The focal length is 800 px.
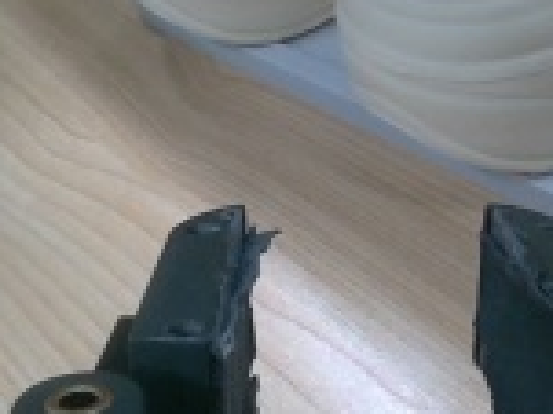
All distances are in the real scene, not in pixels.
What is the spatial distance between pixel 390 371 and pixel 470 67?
76 mm

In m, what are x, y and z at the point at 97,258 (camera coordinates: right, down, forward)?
(-0.055, 0.016, 0.247)

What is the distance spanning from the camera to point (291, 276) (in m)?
0.222

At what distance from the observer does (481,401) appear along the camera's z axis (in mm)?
184

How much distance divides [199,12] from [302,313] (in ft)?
0.347

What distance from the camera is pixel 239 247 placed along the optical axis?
93mm

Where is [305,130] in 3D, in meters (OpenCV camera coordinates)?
(0.010, -0.024, 0.255)

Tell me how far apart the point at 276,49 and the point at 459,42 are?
10.1cm

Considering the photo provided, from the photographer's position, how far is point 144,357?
73 mm

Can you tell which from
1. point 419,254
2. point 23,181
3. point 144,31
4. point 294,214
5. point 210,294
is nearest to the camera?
point 210,294

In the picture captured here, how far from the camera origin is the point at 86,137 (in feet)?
0.936

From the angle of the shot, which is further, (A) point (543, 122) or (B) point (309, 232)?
(B) point (309, 232)

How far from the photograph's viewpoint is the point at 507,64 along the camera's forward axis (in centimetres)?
17.8

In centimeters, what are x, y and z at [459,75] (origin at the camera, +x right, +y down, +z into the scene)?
(4.2, -3.0, 18.2)

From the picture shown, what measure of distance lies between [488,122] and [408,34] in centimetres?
2.9

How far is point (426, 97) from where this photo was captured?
191 millimetres

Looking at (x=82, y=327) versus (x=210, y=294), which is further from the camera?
(x=82, y=327)

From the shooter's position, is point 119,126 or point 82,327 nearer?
point 82,327

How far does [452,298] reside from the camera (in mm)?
203

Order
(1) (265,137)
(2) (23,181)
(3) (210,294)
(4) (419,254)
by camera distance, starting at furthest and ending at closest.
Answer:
(2) (23,181)
(1) (265,137)
(4) (419,254)
(3) (210,294)

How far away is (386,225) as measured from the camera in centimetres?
22.3

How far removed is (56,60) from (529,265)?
26.6 cm

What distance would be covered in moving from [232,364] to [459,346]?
0.128 meters
